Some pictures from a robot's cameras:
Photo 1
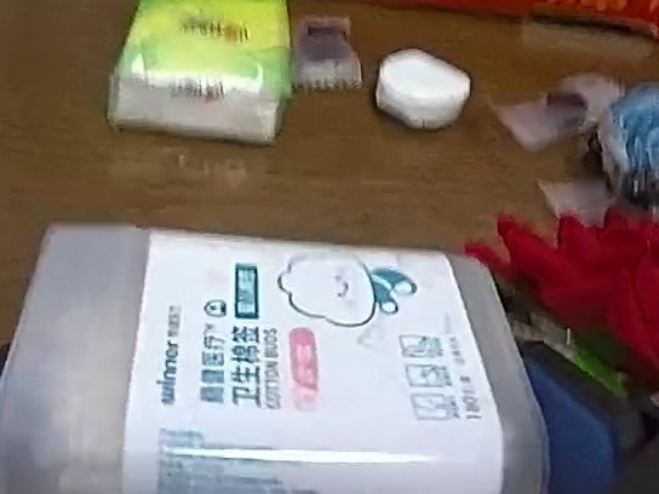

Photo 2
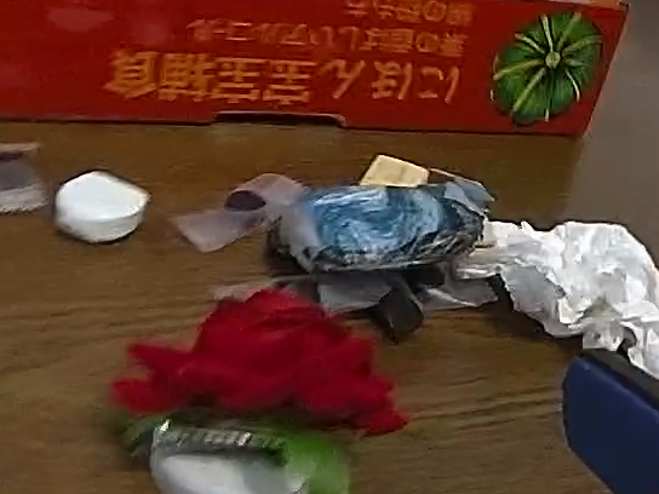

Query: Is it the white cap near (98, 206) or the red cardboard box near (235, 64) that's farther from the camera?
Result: red cardboard box
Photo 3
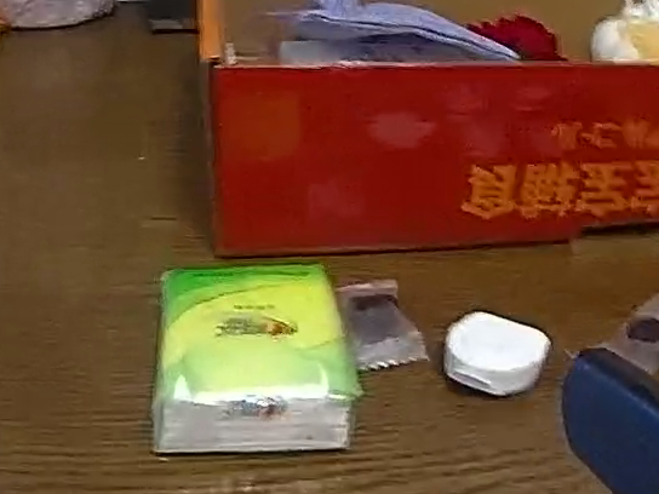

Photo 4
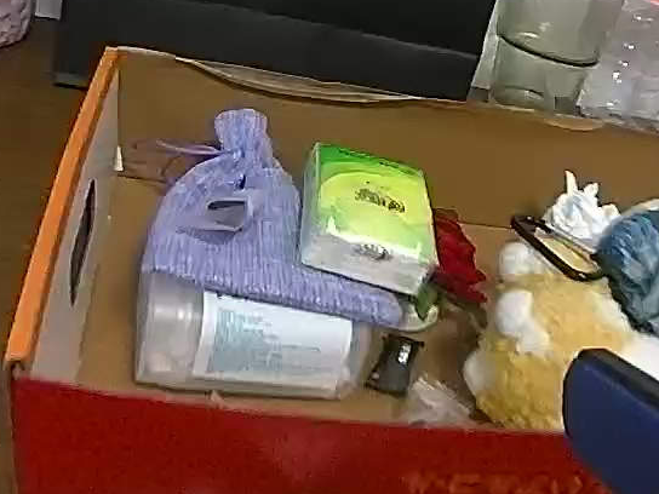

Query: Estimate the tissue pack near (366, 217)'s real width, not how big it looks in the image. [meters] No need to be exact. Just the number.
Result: 0.05
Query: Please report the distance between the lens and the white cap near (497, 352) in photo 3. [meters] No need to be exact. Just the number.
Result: 0.24
